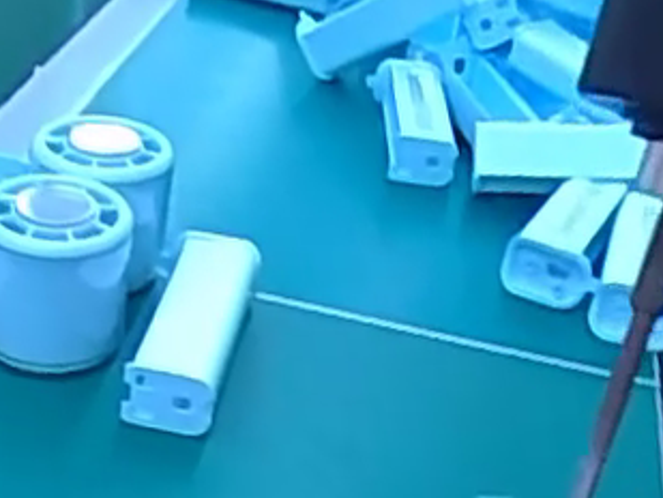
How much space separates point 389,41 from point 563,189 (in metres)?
0.18

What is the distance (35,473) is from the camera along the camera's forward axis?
0.47m

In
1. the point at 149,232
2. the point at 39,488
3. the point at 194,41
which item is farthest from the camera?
the point at 194,41

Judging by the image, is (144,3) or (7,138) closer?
(7,138)

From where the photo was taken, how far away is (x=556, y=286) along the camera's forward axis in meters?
0.61

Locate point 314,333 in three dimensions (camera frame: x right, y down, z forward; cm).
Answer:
(-0.7, 3.6, 55.8)

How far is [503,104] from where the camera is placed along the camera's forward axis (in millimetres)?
773

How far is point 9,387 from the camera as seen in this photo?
0.49 m

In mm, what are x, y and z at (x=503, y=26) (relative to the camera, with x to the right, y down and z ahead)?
(99, -129, 787)

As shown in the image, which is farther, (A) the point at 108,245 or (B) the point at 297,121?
(B) the point at 297,121

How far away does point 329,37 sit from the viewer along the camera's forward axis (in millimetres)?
802

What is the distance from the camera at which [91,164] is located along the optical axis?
523 millimetres

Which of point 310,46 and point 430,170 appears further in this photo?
point 310,46

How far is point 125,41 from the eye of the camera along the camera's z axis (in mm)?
1007

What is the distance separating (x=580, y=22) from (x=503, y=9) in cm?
4.5

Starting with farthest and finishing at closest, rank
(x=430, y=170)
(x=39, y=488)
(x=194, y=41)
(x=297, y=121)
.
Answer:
(x=194, y=41) > (x=297, y=121) > (x=430, y=170) > (x=39, y=488)

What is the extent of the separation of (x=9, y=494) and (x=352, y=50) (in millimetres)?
422

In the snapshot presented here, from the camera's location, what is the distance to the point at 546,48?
2.555 feet

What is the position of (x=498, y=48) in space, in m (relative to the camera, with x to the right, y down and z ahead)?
(0.097, -0.117, 0.790)

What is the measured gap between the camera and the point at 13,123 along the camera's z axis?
2.695ft

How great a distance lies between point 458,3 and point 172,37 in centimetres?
21.4

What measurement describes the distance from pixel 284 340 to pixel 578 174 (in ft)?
0.67

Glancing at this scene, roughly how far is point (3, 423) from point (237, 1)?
0.53m
